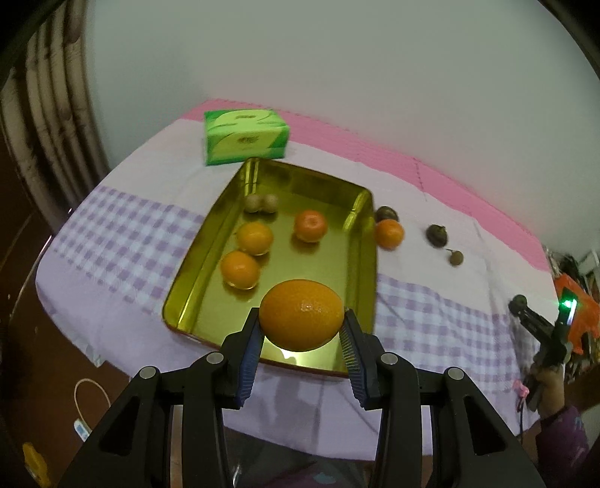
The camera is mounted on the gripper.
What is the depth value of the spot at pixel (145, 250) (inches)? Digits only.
9.1
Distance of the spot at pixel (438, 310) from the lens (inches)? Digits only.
10.2
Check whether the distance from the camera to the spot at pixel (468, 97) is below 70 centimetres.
Yes.
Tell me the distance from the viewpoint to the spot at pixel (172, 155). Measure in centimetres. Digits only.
33.5
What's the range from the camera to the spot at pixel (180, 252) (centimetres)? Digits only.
24.1
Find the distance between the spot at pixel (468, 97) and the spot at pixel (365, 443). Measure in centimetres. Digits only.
62.0
